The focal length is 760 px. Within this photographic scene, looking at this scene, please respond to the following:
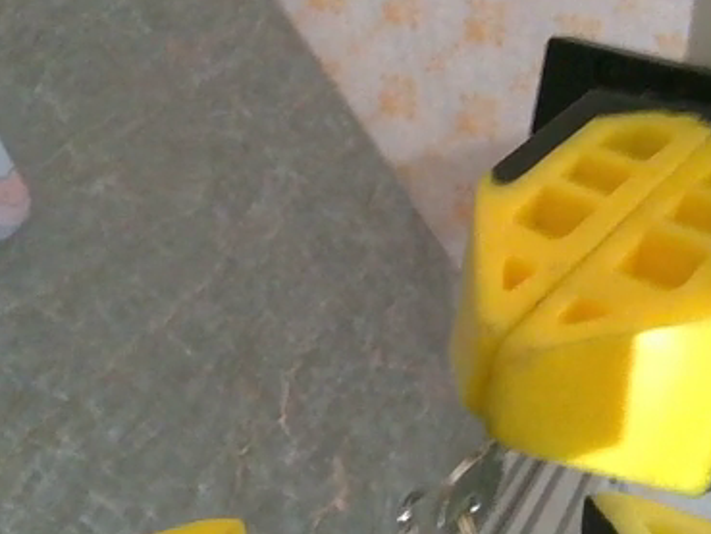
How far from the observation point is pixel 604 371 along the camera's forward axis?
9.6cm

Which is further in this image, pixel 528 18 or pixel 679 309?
pixel 528 18

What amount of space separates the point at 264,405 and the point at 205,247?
4.67 inches

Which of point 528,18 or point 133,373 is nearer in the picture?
point 133,373

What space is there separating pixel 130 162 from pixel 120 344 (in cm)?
14.1

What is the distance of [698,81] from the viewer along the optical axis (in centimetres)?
14.3

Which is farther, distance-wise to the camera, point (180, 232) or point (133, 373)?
point (180, 232)

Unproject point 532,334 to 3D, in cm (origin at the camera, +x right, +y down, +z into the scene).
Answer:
(2.3, 0.9, 9.7)

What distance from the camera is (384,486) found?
53.4cm

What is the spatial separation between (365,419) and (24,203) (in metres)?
0.295

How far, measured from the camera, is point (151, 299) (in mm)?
475

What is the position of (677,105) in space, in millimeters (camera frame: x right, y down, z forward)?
(62, -31, 141)

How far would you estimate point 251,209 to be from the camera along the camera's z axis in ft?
1.940

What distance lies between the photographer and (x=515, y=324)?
99 millimetres

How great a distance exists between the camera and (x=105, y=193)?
0.493 metres

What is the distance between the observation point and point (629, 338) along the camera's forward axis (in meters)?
0.094

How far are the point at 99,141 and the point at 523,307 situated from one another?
46.3 cm

